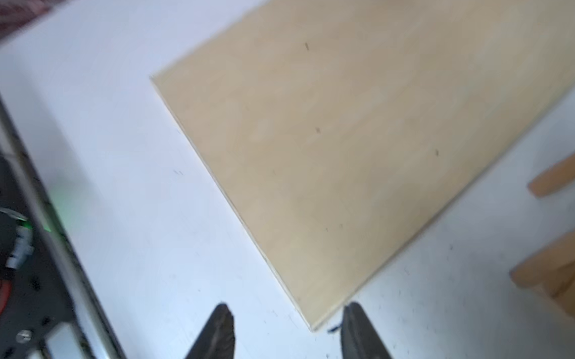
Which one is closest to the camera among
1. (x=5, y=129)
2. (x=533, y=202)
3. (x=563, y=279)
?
(x=563, y=279)

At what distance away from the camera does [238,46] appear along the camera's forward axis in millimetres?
390

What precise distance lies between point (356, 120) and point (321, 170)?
0.061 meters

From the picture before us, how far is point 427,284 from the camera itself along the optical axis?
30.9 centimetres

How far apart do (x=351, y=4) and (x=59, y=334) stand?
17.14 inches

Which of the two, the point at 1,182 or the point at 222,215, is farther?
the point at 1,182

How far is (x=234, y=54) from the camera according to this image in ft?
1.269

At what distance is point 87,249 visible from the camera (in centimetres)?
34.4

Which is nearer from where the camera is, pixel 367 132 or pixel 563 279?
pixel 563 279

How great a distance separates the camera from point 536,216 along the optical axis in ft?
1.036

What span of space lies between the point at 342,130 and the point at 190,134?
16.0cm

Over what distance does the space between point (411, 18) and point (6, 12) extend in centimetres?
56.3

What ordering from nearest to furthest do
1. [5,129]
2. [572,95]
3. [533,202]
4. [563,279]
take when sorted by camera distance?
[563,279] < [533,202] < [572,95] < [5,129]

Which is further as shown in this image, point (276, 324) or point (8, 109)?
point (8, 109)

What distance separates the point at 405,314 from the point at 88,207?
1.042ft

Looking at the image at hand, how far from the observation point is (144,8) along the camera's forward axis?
43.3 centimetres

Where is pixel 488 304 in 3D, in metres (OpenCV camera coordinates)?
(0.168, 0.094, 0.301)

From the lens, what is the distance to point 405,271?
0.312 m

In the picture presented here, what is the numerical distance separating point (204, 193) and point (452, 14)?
0.337 m

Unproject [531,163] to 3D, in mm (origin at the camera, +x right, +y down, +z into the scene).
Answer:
(235, -16, 328)

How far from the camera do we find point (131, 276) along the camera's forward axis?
333 mm

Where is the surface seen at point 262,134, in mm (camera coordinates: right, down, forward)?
(-26, -45, 348)

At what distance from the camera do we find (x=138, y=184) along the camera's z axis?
0.358 metres
